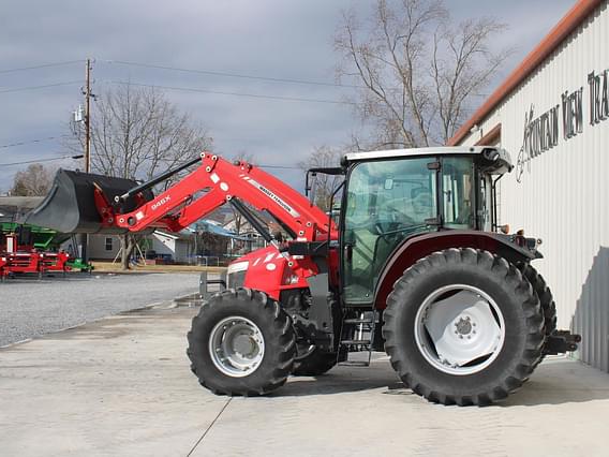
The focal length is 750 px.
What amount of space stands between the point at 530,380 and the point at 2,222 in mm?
31847

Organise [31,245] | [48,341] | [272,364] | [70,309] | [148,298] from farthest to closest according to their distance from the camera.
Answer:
[31,245] > [148,298] > [70,309] > [48,341] > [272,364]

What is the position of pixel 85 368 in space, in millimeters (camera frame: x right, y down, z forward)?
(-2798, 1786, 9609)

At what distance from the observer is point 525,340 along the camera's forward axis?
6777mm

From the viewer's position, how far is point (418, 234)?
751cm

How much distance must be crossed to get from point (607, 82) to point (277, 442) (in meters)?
5.87

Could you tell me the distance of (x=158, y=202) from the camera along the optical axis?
901 cm

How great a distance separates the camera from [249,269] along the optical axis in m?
8.72

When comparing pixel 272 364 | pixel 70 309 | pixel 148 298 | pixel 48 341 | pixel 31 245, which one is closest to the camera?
pixel 272 364

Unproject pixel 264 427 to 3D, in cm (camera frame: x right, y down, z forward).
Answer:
(-34, 170, 644)

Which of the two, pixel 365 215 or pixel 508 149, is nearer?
pixel 365 215

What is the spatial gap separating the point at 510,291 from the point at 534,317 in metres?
0.30

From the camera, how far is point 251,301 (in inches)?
300

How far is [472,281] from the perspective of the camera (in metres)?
6.95

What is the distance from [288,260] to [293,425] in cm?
233

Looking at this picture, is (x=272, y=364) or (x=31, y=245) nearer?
(x=272, y=364)

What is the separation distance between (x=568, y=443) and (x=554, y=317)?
7.88 feet

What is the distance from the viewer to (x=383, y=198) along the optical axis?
25.3 ft

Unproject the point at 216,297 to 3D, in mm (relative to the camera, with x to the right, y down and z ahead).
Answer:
(-910, 712, 7757)

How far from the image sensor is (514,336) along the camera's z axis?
6.80m

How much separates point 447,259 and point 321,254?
1636 mm

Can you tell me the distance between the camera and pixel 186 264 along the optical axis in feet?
216

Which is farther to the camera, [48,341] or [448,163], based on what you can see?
[48,341]
